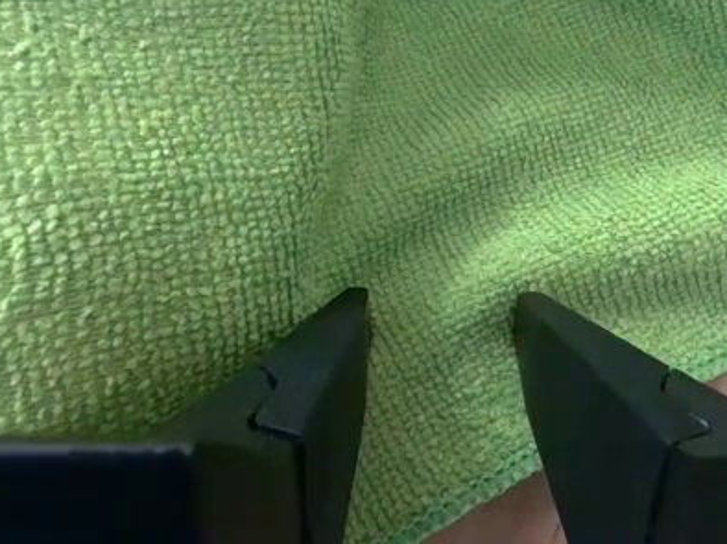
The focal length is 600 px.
The range from the camera to the cloth located at (438, 314) is 4.6 inches.
The lateral shift required before the jaws line up with the cloth located at (438, 314) is 0.1 inches to the left.
